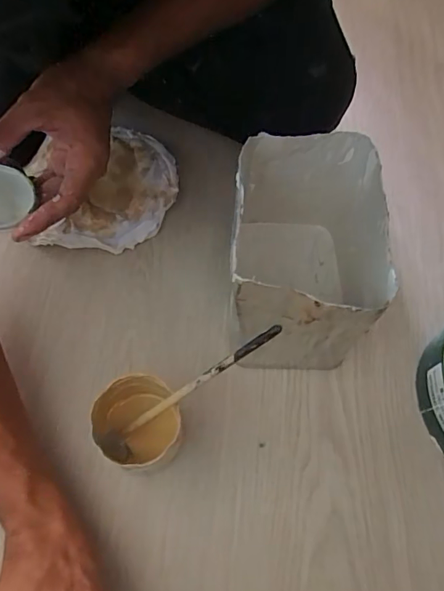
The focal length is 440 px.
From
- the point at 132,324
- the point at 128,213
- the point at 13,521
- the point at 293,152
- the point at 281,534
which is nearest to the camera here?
the point at 13,521

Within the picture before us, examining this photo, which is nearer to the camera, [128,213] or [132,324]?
[132,324]

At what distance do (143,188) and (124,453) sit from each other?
0.270 meters

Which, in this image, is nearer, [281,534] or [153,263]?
[281,534]

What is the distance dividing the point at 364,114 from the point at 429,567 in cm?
50.9

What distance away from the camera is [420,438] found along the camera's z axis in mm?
384

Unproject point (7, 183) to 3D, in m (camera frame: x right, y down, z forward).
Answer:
(-0.160, -0.084, 0.331)

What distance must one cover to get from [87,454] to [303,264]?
0.863 ft

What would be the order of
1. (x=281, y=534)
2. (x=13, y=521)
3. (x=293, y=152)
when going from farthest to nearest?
1. (x=293, y=152)
2. (x=281, y=534)
3. (x=13, y=521)

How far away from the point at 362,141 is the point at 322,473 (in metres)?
0.275

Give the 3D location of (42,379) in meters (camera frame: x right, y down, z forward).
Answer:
(-0.159, 0.075, 0.393)

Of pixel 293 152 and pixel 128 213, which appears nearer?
pixel 293 152

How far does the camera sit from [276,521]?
0.347m

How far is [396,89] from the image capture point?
60.3cm

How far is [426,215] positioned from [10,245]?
17.93 inches

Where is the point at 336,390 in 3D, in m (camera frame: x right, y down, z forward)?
(0.103, 0.086, 0.399)

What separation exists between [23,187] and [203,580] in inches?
12.67

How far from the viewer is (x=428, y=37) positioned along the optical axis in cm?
65.7

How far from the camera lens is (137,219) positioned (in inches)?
18.07

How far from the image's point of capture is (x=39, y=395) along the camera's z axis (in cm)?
38.6

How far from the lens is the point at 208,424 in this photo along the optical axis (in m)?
0.380

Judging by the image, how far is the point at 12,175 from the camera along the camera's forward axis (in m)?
0.334

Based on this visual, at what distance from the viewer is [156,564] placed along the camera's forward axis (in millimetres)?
330
